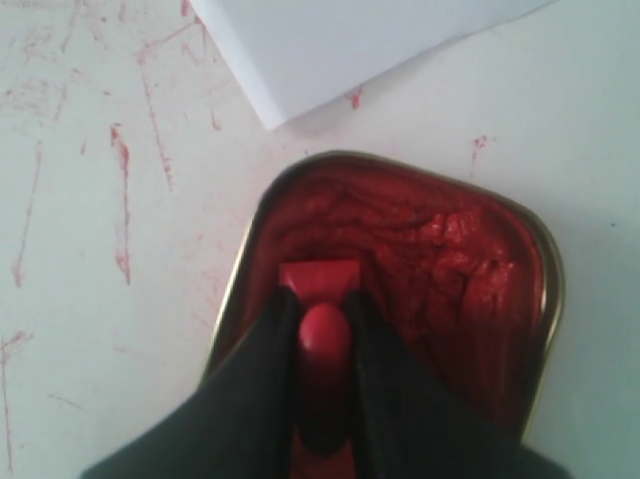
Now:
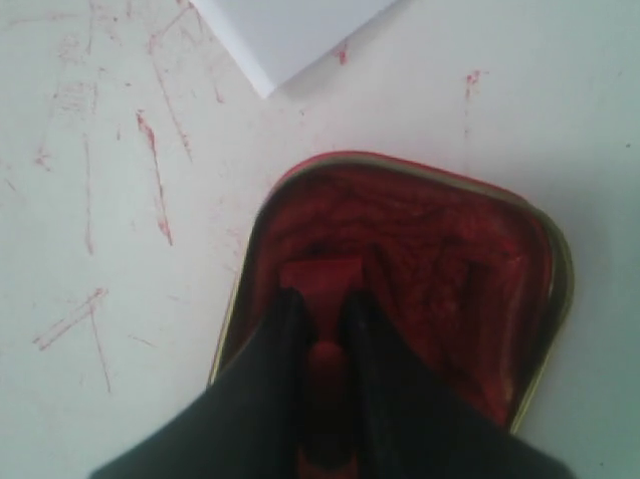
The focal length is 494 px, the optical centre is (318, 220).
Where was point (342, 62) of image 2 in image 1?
[354, 107]
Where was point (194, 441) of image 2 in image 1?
on the gripper
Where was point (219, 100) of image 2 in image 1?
[215, 126]
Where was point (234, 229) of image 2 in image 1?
[212, 271]
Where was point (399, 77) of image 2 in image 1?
[411, 131]
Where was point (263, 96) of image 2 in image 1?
[268, 128]
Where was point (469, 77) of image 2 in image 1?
[477, 141]
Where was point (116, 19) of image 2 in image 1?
[104, 19]
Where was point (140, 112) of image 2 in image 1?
[116, 126]
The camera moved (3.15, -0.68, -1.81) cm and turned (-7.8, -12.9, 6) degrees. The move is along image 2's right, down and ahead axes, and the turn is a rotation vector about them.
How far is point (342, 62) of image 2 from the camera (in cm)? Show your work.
Same point in image 1: (354, 107)
Lens distortion: small
With the camera's turn undone = (354, 107) rotated by (7.8, 12.9, -6) degrees = (457, 17)
Parallax in x = 457 - 342 = 115 px
Pixels from centre = 457 - 318 = 139 px
Depth = (focal length × move right - pixels from centre × move ahead) / parallax = (494 × 3.15 - 139 × (-1.81)) / 115 = (1556.1 - (-251.59)) / 115 = 1807.69 / 115 = 15.7 cm
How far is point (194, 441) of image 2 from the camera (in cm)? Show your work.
Same point in image 1: it moves with the camera, so can't triangulate
Depth ≈ 6.5 cm
